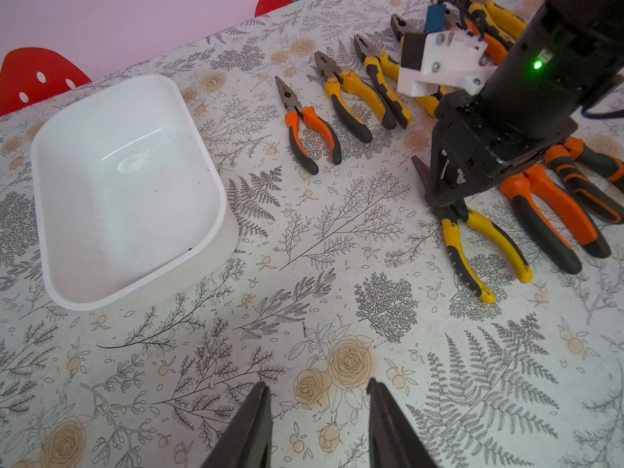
Question: Give the two-axis move, ignoring depth, that centers the gripper on the pliers at x=292, y=104. Round it.
Answer: Left: 4 centimetres / up: 8 centimetres

Question: From where this photo was taken, how far away is the pliers at x=292, y=104? Round it.
Answer: Approximately 33 centimetres

Question: Would the gripper have to move left or right to meet the glossy white storage box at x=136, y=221?
Answer: Left

Question: how far in front of the tool tip is the glossy white storage box, along the approach
Round it.
Answer: Approximately 21 centimetres

